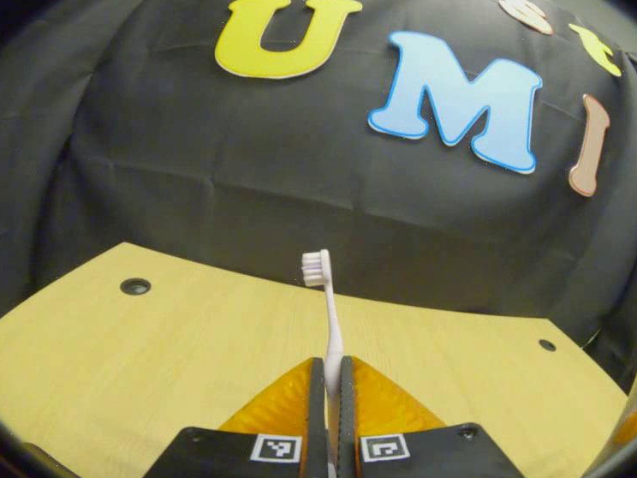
[request] How far is it from the spot at column 544, row 313 over to the white toothbrush at column 334, row 344?
[reply] 26.4 inches
[request] Is the spot at column 378, row 260 nearer to the point the photo was taken from than the white toothbrush at column 334, row 344?
[reply] no
[request] How far into the scene is the spot at column 436, row 234, counting from the camera?
[reply] 21.4 inches
[request] What's the distance to the spot at column 408, row 244 from the camera position?
[reply] 21.6 inches
[request] What depth would a depth sensor at the camera report for the spot at column 544, row 313?
[reply] 19.0 inches
[request] Quick one: depth of the spot at column 155, row 72?
[reply] 17.8 inches
